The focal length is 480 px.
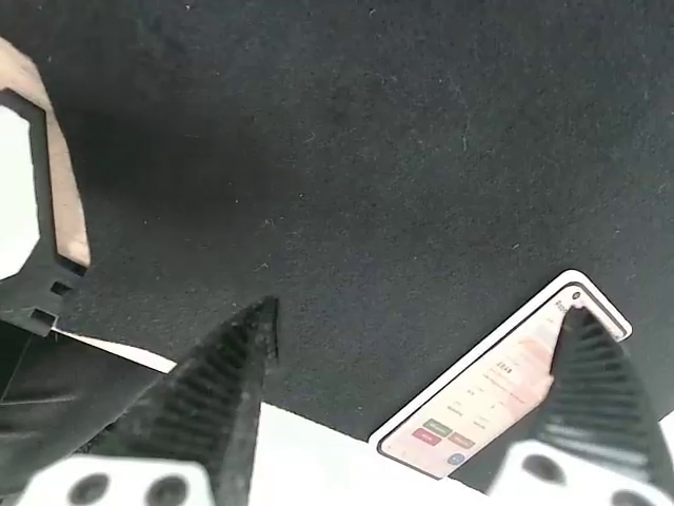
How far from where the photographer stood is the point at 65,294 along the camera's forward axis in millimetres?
197

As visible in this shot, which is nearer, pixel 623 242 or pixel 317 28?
pixel 317 28

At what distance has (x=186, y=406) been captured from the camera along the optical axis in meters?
0.093

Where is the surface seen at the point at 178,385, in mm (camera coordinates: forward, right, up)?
(96, -30, -27)

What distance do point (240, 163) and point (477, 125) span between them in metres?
0.099

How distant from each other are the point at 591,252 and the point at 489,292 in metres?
0.053

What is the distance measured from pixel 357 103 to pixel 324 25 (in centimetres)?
3.0

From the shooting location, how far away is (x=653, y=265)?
0.251 metres

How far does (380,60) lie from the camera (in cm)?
17.8

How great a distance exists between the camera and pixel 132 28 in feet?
0.506

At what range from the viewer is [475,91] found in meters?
0.192

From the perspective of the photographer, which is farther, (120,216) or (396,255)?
(396,255)

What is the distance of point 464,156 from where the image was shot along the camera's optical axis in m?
0.206

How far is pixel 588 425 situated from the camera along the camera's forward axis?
0.085 meters

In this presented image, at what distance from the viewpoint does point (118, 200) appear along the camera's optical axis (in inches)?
7.10

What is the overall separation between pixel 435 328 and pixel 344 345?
0.049 meters

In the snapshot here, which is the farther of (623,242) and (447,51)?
(623,242)

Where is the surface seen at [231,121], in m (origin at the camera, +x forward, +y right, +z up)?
(0.176, -0.036, 0.047)

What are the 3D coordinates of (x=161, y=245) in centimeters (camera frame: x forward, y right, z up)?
(19.3, -6.8, 0.1)

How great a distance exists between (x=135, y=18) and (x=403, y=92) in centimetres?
9.7

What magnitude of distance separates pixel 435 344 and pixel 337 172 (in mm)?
117
